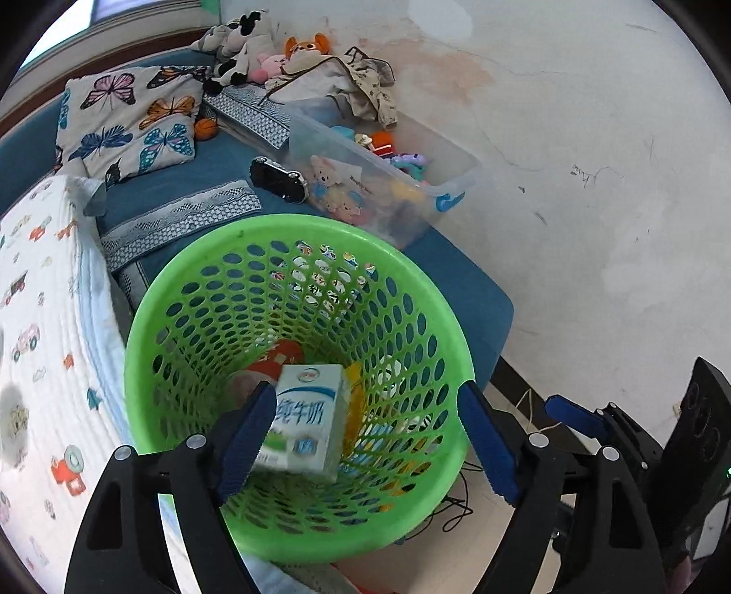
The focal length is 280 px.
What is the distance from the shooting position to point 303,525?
153mm

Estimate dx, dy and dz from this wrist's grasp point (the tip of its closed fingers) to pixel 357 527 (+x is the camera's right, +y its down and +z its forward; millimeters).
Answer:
(-5, 111, 17)

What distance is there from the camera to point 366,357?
0.34 meters

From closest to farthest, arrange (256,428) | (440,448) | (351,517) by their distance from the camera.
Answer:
(256,428) → (351,517) → (440,448)

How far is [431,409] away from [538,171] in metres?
0.62

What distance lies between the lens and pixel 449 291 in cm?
68.3

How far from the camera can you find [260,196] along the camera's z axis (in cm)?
66.0

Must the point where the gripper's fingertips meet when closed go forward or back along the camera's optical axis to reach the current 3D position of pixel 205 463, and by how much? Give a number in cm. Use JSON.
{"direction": "back", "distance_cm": 6.5}

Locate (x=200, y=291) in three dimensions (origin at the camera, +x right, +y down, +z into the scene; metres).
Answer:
(-0.141, -0.017, 0.212)

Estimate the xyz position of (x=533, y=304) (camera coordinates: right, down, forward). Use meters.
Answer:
(0.499, -0.018, 0.729)

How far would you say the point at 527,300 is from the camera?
735 millimetres

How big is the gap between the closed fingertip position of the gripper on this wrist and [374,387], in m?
0.21

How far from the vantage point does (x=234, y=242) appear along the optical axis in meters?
0.21

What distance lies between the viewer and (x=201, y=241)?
19.2cm

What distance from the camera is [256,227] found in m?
0.22

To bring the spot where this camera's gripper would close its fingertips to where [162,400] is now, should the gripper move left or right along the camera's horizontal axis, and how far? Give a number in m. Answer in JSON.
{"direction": "left", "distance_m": 0.145}

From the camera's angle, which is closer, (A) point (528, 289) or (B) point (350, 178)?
(B) point (350, 178)

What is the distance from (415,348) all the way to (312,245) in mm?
139

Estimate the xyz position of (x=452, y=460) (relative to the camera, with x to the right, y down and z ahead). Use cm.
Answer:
(6.5, 11.1, 18.1)

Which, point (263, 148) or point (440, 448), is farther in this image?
point (263, 148)

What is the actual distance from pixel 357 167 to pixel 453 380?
0.46 meters

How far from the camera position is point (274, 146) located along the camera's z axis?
26.27 inches

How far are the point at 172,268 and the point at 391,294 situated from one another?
0.20 m

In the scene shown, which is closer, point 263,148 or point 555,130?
point 555,130

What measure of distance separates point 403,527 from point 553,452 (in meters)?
0.13

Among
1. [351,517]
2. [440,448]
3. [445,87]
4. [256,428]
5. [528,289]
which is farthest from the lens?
[528,289]

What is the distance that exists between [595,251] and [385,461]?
0.69 meters
